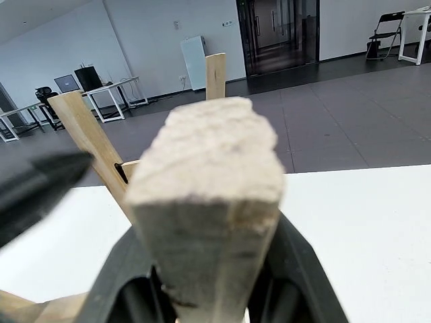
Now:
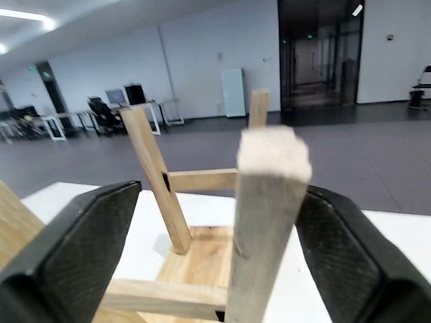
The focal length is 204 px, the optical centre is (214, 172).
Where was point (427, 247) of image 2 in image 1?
[396, 200]
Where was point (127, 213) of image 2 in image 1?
on the gripper
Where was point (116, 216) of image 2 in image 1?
on the gripper
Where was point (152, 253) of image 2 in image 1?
hidden
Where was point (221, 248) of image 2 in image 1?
hidden
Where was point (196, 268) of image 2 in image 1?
hidden
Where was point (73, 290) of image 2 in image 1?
on the gripper
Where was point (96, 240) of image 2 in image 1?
on the gripper
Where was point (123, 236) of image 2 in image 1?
on the gripper
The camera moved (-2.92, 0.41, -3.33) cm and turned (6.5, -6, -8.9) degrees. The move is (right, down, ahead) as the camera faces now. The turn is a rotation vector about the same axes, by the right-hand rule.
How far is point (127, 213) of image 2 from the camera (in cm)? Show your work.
Match in image 1: it moves with the camera, so can't triangulate
Estimated depth ≈ 8.9 cm
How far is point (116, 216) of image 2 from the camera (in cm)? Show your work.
Match in image 1: it moves with the camera, so can't triangulate
Estimated depth ≈ 7.9 cm
